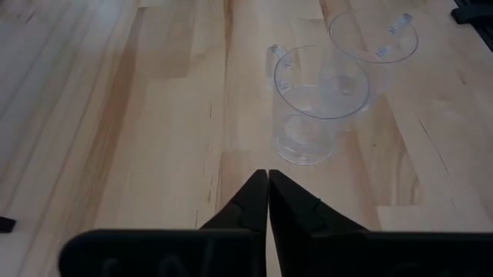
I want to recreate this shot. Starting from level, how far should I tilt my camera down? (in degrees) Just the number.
59

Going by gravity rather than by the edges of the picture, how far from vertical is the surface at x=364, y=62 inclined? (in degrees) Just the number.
90

